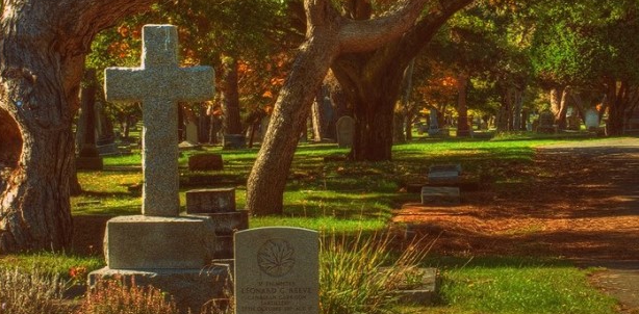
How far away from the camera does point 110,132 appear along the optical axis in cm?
6530

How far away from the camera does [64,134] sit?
1690 cm

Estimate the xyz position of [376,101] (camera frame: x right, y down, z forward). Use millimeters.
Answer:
(1463, -1437, 34988)

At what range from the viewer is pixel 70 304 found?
11.5 meters

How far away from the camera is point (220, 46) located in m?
30.0

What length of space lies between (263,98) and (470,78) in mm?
15842

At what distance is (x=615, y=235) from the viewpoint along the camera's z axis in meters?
20.4

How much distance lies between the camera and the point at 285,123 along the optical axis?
21282 millimetres

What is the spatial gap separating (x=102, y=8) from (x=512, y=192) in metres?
12.9

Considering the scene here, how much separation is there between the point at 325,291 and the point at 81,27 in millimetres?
7806

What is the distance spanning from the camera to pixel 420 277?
13.4 meters

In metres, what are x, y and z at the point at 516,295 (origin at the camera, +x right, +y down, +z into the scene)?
(1.95, 1.37, 13.33)

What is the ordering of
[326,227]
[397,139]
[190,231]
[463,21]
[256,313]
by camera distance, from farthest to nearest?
[397,139]
[463,21]
[326,227]
[190,231]
[256,313]

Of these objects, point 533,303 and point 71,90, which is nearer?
point 533,303

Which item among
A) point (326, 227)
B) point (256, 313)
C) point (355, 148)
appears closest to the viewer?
point (256, 313)

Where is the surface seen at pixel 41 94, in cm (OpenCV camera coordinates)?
(-337, -76, 1660)

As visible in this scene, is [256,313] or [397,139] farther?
[397,139]

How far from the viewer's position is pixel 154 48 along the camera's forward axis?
1178 centimetres

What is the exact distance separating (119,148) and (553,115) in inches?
1078

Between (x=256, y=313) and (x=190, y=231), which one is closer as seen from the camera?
(x=256, y=313)

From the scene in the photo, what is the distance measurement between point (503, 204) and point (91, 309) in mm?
16143

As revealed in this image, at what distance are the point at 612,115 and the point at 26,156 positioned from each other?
4477 cm

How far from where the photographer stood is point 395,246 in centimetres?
1807
